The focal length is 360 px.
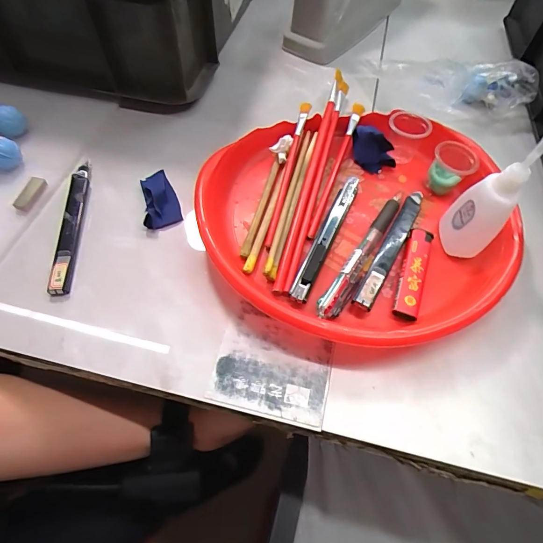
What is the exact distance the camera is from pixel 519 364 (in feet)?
0.847

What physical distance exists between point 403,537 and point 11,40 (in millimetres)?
633

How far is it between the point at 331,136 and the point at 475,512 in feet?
1.246

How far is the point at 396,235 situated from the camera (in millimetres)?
299

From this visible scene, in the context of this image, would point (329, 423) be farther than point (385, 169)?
No

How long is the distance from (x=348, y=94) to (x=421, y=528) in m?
0.448

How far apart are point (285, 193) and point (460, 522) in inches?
13.58

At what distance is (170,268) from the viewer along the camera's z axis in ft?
0.979

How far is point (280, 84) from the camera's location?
443 mm

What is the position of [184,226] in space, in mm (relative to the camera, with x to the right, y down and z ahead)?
(-76, -40, 316)

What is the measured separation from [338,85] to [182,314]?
0.286 m

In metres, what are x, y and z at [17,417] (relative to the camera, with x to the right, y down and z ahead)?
(-0.188, 0.108, 0.266)

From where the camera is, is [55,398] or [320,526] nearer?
[55,398]

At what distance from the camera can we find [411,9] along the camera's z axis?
20.01 inches

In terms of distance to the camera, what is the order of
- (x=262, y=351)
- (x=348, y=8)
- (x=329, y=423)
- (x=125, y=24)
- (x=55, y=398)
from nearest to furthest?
(x=329, y=423), (x=262, y=351), (x=55, y=398), (x=125, y=24), (x=348, y=8)

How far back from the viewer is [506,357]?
0.261 meters

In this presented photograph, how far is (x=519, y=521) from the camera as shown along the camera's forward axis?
330 millimetres

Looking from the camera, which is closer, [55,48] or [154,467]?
[154,467]

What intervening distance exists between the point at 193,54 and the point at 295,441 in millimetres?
810

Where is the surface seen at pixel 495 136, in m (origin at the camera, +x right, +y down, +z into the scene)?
(0.244, -0.147, 0.390)

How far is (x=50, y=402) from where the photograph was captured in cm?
28.3

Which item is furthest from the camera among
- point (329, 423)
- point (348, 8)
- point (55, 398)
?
point (348, 8)

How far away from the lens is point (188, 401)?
247mm
